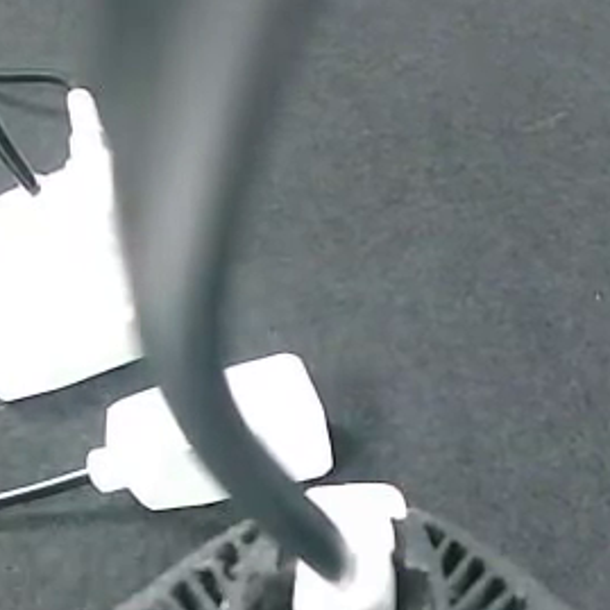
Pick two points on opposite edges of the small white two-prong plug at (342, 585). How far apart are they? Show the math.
Physical size: about 1.2 cm
Endpoints: (294, 583), (396, 588)
Size in the image = sqrt((396 - 294)^2 + (588 - 583)^2) = 102 px
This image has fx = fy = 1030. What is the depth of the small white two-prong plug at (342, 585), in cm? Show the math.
Depth = focal length * physical size / size in the image = 1030 * 1.2 / 102 = 12.1 cm
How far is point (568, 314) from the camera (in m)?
0.256
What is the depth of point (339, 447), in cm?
24.7
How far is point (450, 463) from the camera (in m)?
0.242
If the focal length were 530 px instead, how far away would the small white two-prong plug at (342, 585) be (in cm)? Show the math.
Depth = focal length * physical size / size in the image = 530 * 1.2 / 102 = 6.2 cm
